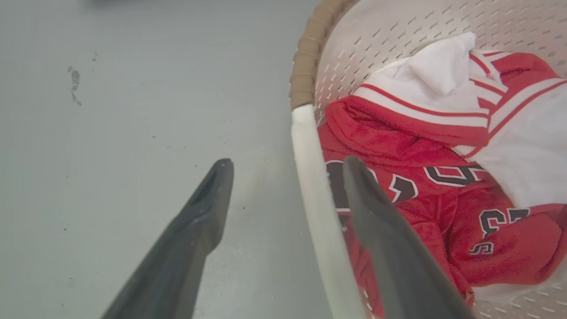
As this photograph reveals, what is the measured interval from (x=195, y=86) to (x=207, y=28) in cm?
5.6

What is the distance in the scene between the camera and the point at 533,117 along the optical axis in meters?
0.210

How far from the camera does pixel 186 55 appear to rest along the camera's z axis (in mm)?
267

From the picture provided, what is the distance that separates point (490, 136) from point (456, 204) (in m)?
0.064

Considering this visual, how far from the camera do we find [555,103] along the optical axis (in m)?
0.206

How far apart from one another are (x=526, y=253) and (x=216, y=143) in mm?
273

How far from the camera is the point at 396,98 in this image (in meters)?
0.228

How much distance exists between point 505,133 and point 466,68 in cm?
6.1

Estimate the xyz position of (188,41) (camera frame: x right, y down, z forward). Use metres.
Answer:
(-0.091, -0.113, 0.266)

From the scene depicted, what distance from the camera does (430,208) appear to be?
0.809 feet

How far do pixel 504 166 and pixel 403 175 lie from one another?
0.076 m

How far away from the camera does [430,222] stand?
232 mm

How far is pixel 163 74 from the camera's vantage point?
267 mm

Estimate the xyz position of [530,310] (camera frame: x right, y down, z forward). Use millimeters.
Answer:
(183, 113, 195)

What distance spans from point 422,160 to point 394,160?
24mm

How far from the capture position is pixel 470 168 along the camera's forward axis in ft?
0.749

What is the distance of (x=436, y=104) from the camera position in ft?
0.730

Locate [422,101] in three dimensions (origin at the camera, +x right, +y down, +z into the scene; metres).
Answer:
(0.116, -0.049, 0.225)
